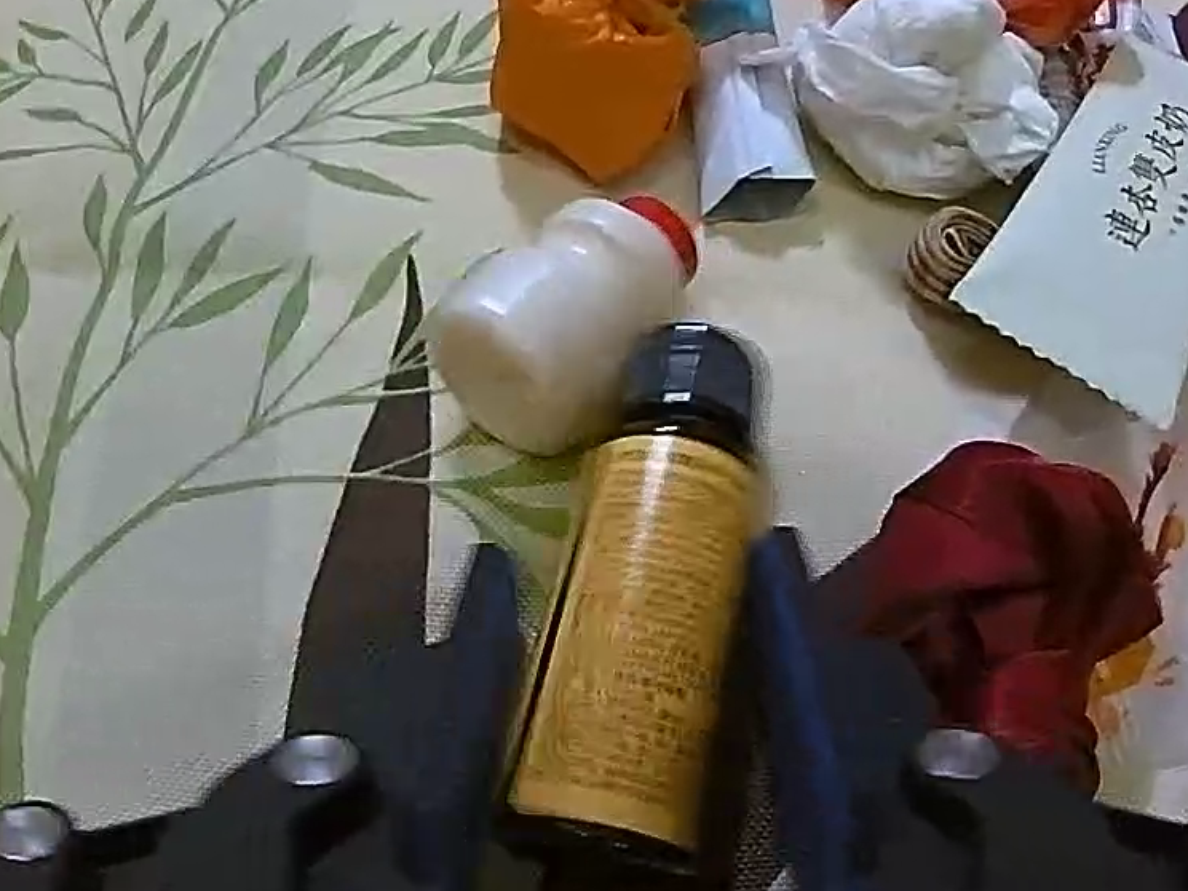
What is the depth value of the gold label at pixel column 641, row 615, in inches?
around 4.2 inches
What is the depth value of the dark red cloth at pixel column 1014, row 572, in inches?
around 4.1 inches
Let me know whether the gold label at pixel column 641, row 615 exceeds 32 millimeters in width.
no
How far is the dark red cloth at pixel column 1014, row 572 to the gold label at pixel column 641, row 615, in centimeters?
around 4.4 centimeters
